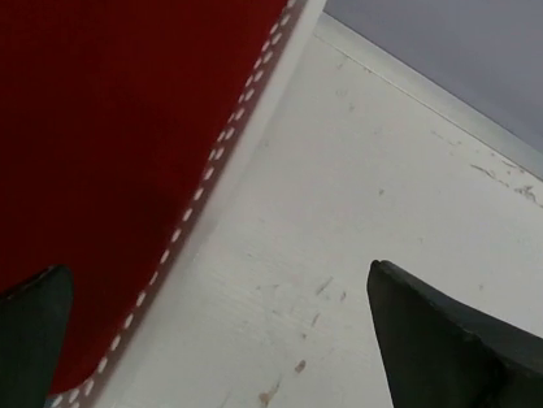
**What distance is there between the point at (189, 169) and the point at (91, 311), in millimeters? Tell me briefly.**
About 80 mm, straight-line.

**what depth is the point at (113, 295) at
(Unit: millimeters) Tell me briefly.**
About 232 mm.

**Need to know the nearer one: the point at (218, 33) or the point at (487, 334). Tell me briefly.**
Looks like the point at (487, 334).

